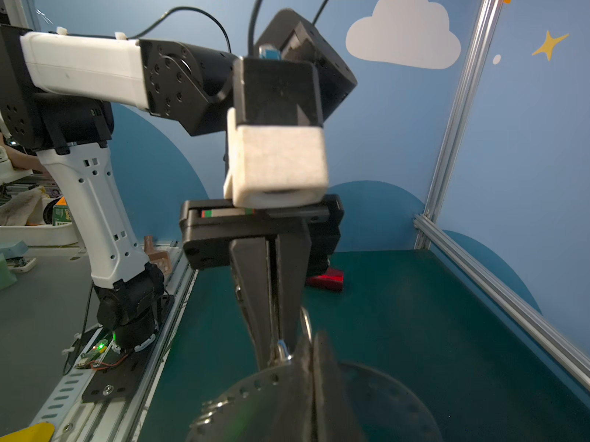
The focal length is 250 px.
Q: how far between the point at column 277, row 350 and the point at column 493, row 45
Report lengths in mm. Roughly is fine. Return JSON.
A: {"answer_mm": 800}
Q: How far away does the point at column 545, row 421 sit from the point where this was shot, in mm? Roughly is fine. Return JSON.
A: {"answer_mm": 404}
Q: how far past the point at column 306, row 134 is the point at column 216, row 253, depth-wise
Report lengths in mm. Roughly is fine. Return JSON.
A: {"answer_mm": 72}
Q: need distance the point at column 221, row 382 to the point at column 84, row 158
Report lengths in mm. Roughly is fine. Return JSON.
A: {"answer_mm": 379}
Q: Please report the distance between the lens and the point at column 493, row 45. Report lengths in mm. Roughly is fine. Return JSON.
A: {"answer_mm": 560}
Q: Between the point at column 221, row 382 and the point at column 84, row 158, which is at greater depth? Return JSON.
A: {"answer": "point at column 221, row 382"}
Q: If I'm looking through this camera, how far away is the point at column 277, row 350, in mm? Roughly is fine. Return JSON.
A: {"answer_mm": 132}
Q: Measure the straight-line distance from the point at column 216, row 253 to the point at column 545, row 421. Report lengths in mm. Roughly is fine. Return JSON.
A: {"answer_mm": 594}
